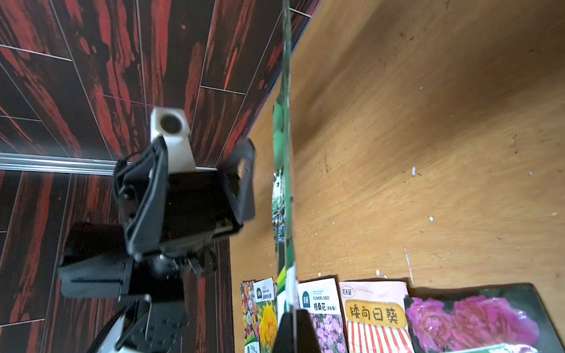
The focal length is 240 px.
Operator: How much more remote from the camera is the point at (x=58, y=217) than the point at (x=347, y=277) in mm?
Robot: 453
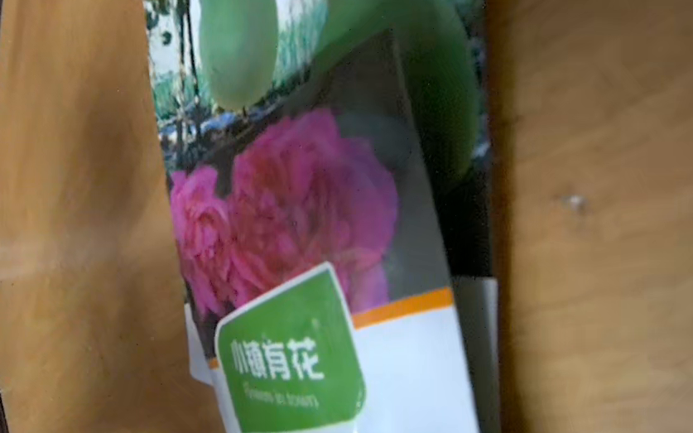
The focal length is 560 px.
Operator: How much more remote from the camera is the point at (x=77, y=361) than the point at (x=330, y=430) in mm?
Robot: 225
